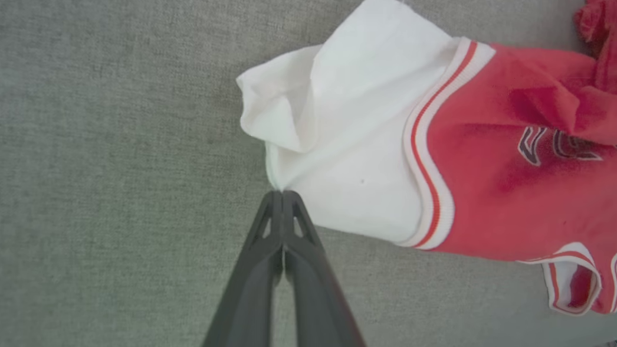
1. how far between the point seen at x=335, y=141 and the surface at x=53, y=324
Give it in inches. Leave out the unit.
5.5
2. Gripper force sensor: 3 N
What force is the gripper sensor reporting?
3 N
3. Find the distance between the surface at x=236, y=109 and the surface at x=250, y=42. Give it in inches. Leave out the unit.
1.2
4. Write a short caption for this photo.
Gripper at the edge of a red and white garment
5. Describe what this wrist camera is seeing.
A dark gripper reaches in from the bottom edge, with its fingertips at the edge of a piece of red and white fabric. The fabric looks like a garment, with striped trim and part of a dark design on the red area. It lies crumpled on a plain grey-green surface.
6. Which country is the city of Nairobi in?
Kenya
